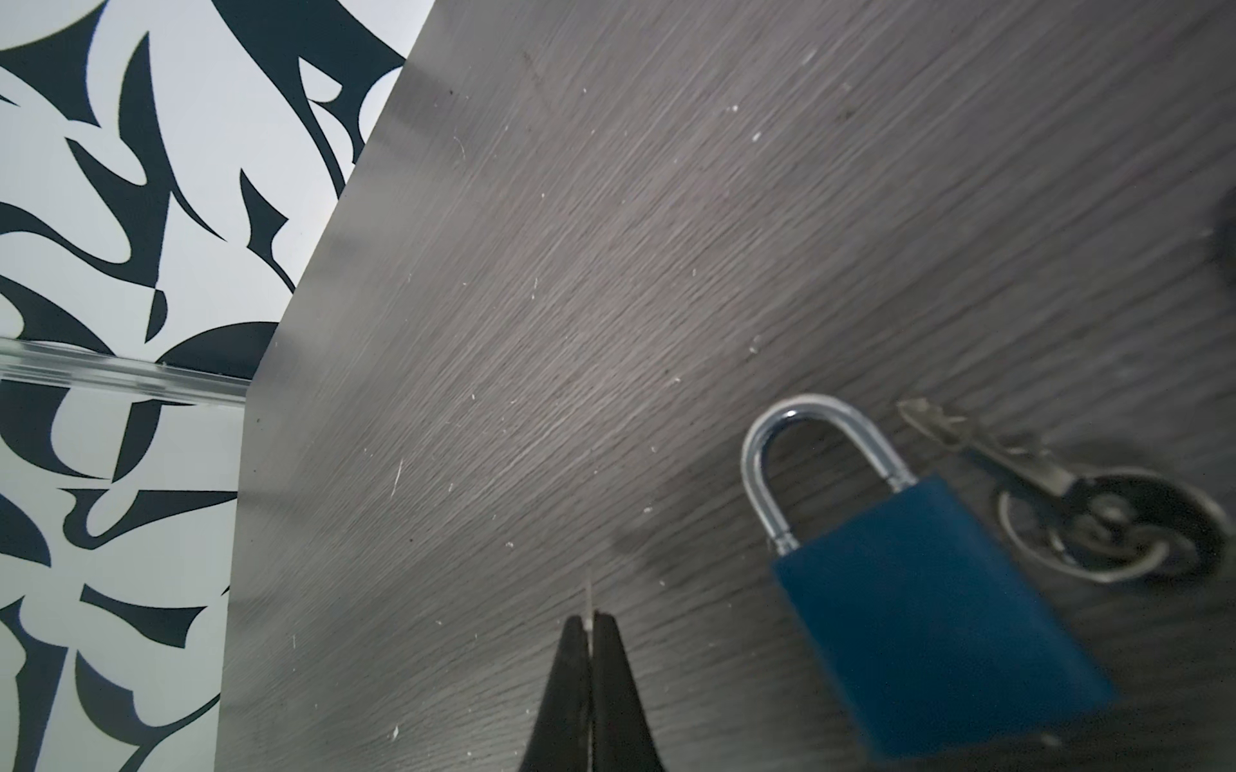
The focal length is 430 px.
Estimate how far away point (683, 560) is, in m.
0.121
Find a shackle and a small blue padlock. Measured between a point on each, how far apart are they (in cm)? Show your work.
Shackle: pixel (808, 406), depth ≈ 10.3 cm
Small blue padlock: pixel (955, 661), depth ≈ 7.2 cm
Difference in the image plane ≈ 3.9 cm
Depth difference = 10.3 − 7.2 = 3.1 cm
Total distance = √(difference in the image plane² + depth difference²) = √(3.9² + 3.1²) = 5.0 cm
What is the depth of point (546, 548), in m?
0.159
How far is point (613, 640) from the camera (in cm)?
8.4
